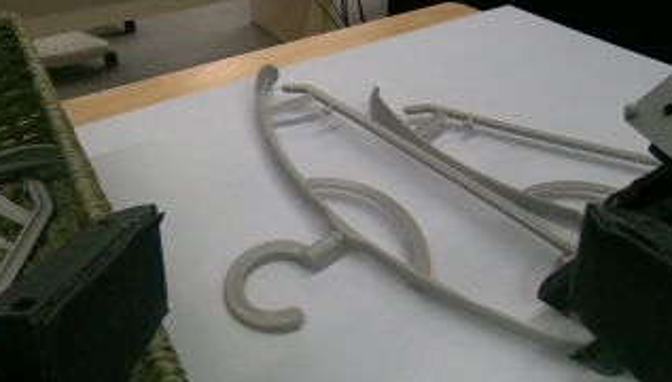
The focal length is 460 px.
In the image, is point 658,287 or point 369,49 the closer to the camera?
point 658,287

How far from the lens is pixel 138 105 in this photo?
18.20 inches

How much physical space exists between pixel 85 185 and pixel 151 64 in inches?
71.91

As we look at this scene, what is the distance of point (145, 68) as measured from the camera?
69.74 inches

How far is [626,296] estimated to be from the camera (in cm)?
8.1

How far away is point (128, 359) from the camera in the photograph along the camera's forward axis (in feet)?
0.256

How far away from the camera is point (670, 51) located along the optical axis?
2.988 feet

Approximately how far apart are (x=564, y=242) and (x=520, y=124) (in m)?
0.168

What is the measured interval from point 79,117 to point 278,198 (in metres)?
0.242

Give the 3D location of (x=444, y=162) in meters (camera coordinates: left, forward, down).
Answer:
(-0.087, 0.374, -0.023)

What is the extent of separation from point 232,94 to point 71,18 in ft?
3.635

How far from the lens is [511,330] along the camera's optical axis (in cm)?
26.3

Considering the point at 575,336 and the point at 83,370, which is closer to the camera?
the point at 83,370

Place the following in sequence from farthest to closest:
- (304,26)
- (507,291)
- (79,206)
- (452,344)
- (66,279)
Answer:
(304,26) > (79,206) > (507,291) > (452,344) > (66,279)

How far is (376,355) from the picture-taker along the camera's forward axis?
250 mm

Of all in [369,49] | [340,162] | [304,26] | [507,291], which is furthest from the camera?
[304,26]

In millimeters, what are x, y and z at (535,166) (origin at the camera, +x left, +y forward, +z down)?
(-164, 385, -20)

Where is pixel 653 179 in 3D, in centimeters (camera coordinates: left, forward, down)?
(-16.3, 24.0, -0.6)

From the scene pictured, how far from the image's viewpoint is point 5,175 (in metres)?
0.328

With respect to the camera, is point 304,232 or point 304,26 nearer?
point 304,232

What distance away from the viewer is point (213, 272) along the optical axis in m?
0.288

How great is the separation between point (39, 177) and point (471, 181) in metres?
0.321

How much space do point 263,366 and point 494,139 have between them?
287 mm
